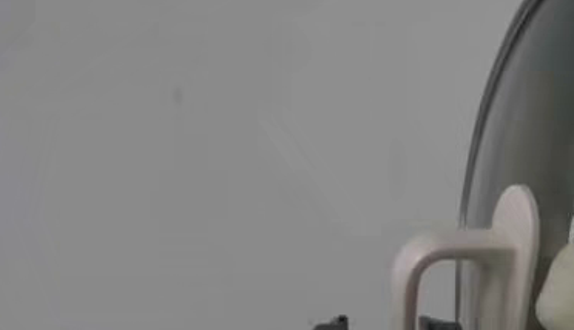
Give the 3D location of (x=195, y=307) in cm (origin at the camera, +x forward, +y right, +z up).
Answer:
(51.6, -9.1, -14.3)

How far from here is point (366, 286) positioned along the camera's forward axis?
0.51 metres

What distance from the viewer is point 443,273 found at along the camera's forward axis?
50.4cm

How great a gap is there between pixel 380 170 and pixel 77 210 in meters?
0.30

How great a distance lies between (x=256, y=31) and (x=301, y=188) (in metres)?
0.16

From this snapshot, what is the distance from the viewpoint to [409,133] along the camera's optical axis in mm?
502

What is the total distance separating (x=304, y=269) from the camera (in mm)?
510

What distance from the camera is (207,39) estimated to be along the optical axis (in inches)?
20.18

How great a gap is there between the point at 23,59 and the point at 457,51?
41.3 centimetres

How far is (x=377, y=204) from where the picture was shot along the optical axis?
1.657ft

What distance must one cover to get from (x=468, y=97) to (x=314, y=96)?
0.508 feet

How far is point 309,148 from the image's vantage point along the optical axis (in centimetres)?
50.9

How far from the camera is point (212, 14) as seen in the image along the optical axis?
512 mm

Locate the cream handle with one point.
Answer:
[406, 295]

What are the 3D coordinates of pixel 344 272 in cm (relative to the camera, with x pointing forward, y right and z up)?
(50.7, 5.9, -10.9)
